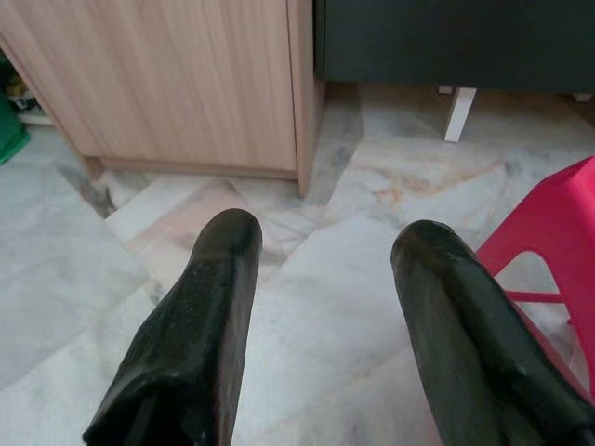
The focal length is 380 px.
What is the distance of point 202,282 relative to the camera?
0.067 m

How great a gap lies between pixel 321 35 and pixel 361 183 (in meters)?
0.342

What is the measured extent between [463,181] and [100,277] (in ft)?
2.776

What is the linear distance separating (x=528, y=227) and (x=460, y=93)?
0.624 metres

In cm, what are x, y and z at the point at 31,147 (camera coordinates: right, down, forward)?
(-76.1, -20.5, 105.1)

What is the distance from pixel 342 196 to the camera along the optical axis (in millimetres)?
881

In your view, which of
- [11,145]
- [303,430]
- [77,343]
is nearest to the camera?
[303,430]

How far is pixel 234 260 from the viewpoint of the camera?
7.6 cm

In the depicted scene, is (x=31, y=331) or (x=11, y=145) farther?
(x=11, y=145)

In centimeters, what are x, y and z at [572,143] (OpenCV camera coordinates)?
(71.6, -19.8, 96.0)

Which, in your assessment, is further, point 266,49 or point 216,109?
point 216,109

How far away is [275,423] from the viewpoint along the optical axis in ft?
1.913

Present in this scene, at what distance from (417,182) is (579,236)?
0.626 m

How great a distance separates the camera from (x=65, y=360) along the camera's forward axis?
66.7cm

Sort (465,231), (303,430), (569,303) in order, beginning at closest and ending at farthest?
(569,303)
(303,430)
(465,231)

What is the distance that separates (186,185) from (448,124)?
0.682m

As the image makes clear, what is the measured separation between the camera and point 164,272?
2.534ft

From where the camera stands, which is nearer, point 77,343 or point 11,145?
point 77,343

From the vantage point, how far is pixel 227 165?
84.7 cm

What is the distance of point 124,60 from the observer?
675 millimetres

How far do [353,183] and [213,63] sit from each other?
0.425 metres

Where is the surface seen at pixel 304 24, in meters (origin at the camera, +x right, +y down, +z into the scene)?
(0.010, -0.338, 0.643)

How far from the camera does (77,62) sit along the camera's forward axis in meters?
0.692
